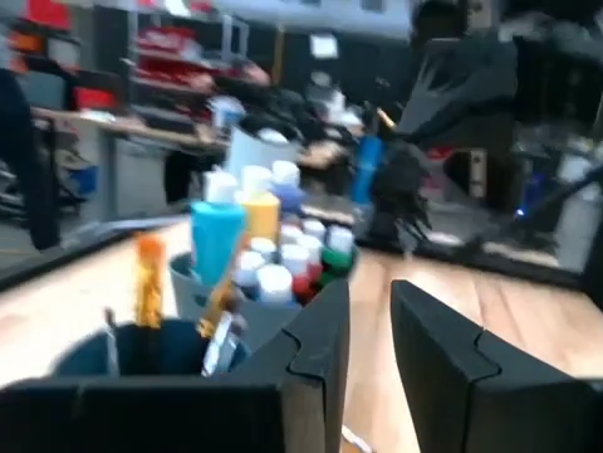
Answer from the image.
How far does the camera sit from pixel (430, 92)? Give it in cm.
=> I'd estimate 24.5 centimeters.
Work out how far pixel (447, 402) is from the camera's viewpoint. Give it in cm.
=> Maybe 6.5 centimeters.
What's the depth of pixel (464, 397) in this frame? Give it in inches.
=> 2.3 inches or so.
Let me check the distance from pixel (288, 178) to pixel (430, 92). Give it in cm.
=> About 25.1 centimeters, straight-line.
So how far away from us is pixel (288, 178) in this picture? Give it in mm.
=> 476 millimeters.
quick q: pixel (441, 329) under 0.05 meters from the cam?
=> Nope.
